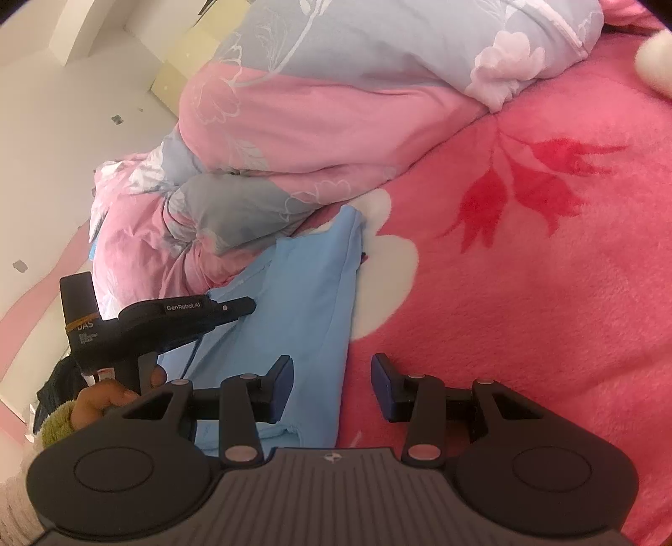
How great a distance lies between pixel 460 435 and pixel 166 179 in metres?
0.499

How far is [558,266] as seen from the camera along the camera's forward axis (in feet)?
0.369

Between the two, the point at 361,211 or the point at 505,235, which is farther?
the point at 361,211

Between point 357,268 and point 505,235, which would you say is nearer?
point 505,235

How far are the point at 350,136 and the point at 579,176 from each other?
193mm

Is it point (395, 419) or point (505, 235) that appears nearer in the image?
point (395, 419)

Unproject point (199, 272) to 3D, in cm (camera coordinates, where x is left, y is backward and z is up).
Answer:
(21.1, -46.5, 2.7)

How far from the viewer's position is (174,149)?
409 millimetres

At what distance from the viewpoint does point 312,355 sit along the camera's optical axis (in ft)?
0.613

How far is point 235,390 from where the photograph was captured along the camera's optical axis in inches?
3.38

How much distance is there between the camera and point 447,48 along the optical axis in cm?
17.5

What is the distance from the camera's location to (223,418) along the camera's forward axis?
70 mm

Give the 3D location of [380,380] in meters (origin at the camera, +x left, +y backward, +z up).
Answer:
(-0.018, -0.114, -0.034)

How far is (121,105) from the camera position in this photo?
1.516 meters

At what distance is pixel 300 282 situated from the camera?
0.268 metres

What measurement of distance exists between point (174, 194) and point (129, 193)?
0.361 feet

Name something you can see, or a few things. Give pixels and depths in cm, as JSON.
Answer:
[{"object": "garment", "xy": [303, 294], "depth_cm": 24.9}]

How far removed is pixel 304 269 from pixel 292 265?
28 millimetres
